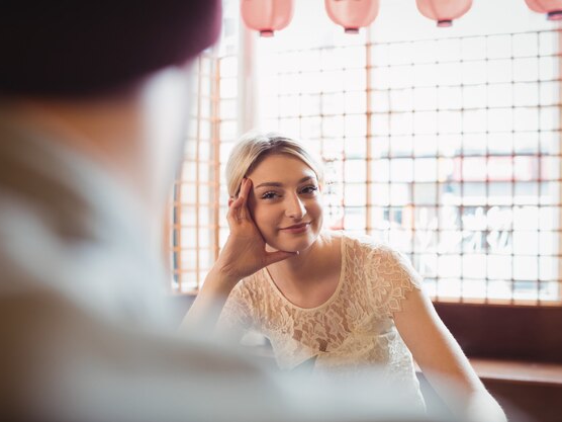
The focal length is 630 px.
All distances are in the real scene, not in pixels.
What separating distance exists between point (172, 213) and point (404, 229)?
1.23 metres

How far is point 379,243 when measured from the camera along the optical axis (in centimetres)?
176

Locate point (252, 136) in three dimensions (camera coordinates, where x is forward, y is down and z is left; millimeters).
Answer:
(1729, -204, 79)

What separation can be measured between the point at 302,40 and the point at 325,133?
52 centimetres

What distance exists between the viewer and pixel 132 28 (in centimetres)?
29

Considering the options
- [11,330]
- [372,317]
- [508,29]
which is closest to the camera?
[11,330]

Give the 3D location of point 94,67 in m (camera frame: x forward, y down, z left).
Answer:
(0.28, -0.06, 0.08)

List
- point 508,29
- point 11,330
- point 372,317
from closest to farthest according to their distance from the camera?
point 11,330 → point 372,317 → point 508,29

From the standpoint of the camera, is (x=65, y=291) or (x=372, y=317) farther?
(x=372, y=317)

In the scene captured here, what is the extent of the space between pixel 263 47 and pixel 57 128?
3.37m

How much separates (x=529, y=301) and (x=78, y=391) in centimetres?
324

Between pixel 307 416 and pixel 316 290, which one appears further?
pixel 316 290

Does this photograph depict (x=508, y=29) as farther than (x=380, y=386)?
Yes

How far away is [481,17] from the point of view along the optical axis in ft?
10.5

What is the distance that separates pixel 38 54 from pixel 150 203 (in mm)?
79

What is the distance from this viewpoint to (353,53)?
3464 millimetres

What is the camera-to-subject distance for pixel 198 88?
327 cm

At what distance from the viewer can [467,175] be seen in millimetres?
3251

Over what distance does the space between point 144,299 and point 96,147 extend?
7cm

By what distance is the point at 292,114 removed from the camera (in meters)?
3.58

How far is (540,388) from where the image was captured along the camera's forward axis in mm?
2713

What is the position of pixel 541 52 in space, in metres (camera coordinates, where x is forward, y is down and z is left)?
(3.16, -0.79, -1.30)

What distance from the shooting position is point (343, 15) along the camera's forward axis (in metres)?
2.36
